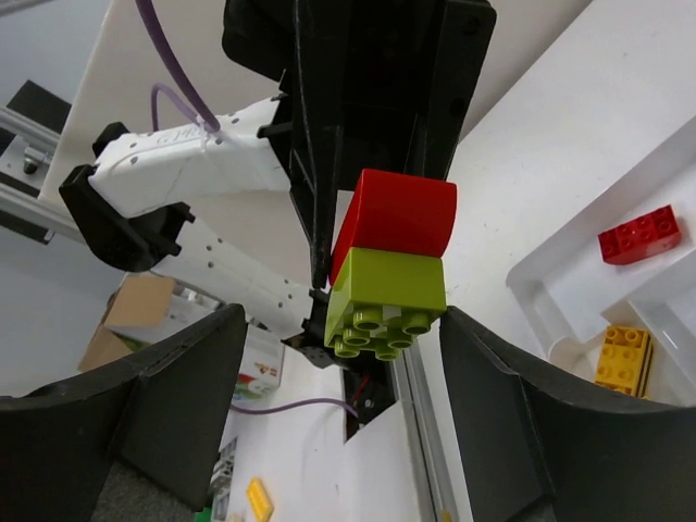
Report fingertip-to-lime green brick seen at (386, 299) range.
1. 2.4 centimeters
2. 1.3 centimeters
1
